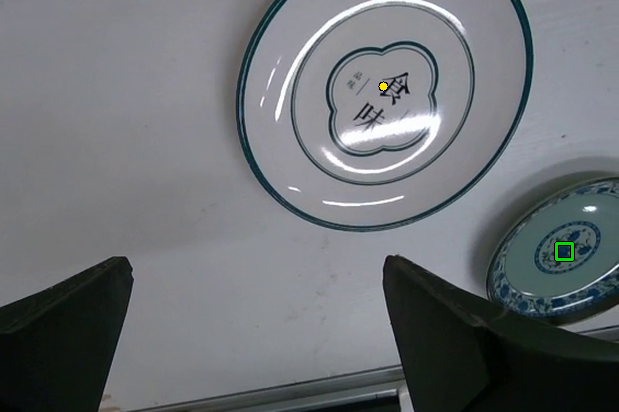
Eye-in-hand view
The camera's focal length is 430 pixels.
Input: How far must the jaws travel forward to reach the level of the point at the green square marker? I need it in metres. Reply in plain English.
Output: That'd be 0.116 m.
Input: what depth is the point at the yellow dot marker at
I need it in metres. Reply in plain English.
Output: The depth is 0.264 m.
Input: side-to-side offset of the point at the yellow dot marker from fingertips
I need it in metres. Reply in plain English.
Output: Approximately 0.076 m right.
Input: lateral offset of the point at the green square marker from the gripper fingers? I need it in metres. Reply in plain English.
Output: I'd say 0.247 m right.
